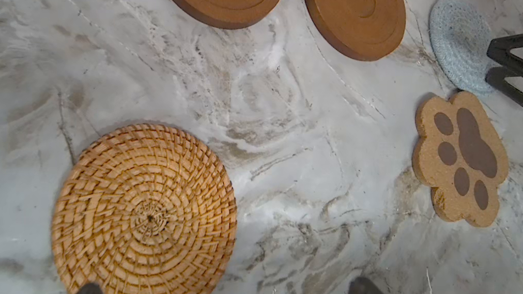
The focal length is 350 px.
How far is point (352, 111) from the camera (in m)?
0.287
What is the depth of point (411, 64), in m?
0.330
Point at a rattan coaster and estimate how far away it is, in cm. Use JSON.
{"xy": [145, 210], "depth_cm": 20.2}
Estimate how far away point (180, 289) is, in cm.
20.0
